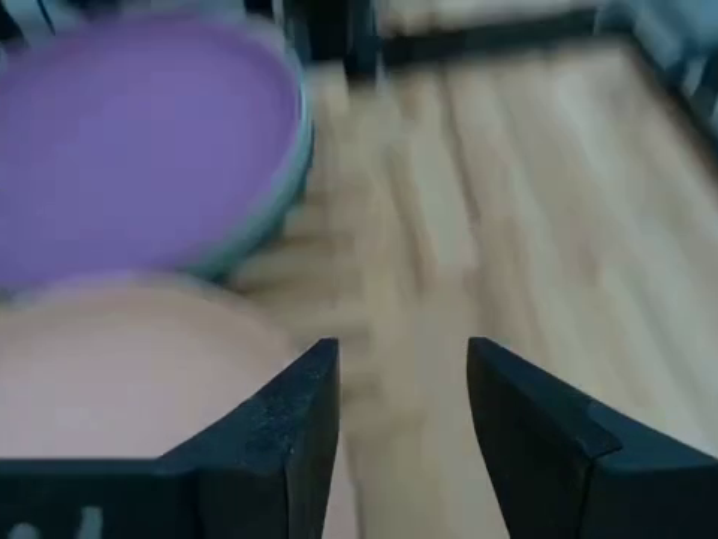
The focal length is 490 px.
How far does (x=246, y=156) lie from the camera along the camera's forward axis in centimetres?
24.8

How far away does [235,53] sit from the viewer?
0.948ft

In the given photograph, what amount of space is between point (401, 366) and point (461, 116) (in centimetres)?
41.7

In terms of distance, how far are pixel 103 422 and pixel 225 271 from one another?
7.9 cm

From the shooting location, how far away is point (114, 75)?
0.30 metres

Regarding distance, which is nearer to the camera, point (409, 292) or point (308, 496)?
point (308, 496)

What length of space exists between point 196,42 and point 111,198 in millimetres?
117

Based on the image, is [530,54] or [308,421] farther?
[530,54]

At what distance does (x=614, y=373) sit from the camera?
0.37m

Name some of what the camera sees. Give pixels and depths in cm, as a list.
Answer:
- purple plate (105,142): 27.4 cm
- pink plate (84,367): 20.0 cm

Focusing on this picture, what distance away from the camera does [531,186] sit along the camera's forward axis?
48.8 centimetres

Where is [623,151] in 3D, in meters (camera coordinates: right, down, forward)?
(0.276, -0.123, 0.501)

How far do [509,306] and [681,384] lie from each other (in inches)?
5.47

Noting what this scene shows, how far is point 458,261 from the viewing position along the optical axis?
44.7 cm

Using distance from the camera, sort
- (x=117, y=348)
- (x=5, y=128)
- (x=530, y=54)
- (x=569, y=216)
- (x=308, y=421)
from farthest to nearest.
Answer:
(x=530, y=54) → (x=569, y=216) → (x=5, y=128) → (x=117, y=348) → (x=308, y=421)

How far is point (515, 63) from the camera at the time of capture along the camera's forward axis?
0.60m

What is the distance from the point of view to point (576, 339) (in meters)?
0.39

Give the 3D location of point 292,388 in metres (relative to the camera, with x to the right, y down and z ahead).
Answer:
(-0.011, 0.019, 0.078)
